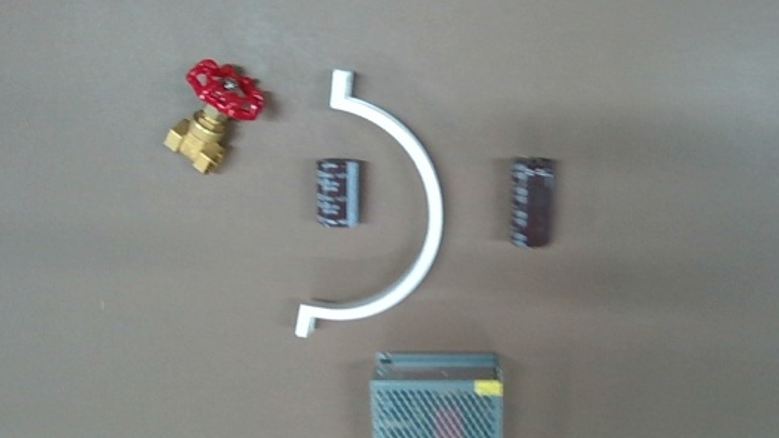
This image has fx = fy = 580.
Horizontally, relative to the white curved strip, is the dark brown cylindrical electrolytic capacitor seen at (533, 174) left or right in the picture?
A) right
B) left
A
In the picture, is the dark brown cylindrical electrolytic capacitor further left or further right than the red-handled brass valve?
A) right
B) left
A
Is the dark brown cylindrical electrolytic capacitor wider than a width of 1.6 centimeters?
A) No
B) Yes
B
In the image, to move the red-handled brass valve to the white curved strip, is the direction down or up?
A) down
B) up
A
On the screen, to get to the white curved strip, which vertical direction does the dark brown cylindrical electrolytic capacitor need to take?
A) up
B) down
B
